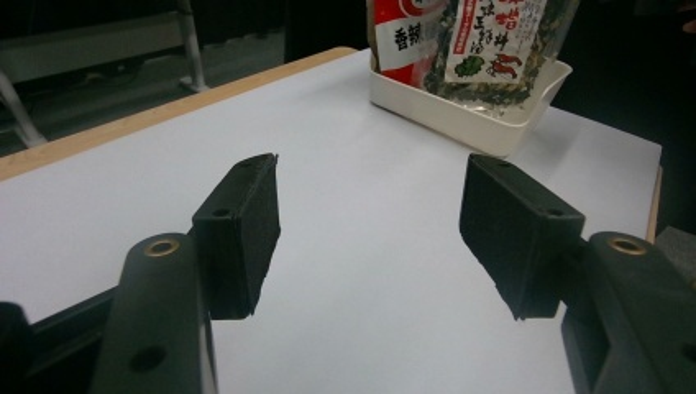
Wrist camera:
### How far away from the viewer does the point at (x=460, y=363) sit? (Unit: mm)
237

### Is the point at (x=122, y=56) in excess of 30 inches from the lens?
yep

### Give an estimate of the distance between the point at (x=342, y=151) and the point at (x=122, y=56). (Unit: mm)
1634

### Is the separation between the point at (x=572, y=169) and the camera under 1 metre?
yep

